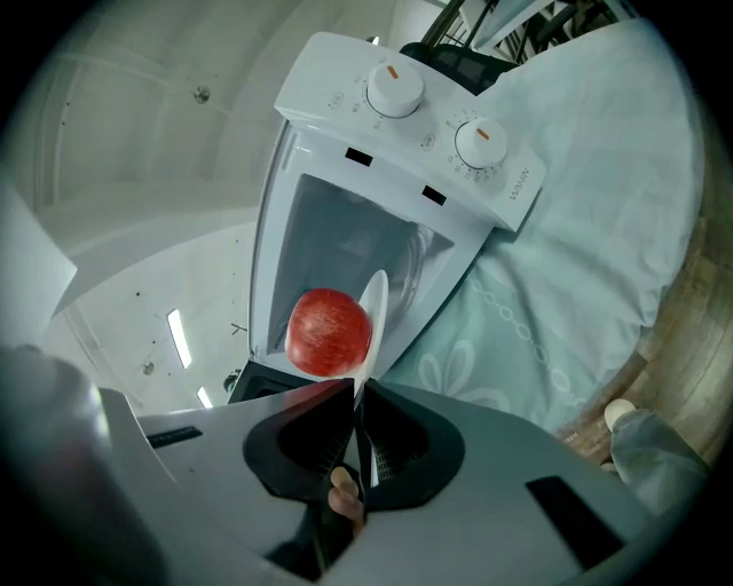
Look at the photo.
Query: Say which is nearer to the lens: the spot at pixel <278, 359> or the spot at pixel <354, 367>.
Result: the spot at pixel <354, 367>
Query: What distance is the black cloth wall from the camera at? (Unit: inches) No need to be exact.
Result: not in view
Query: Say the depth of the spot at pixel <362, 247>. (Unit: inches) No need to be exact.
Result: about 17 inches
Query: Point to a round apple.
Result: <330, 332>
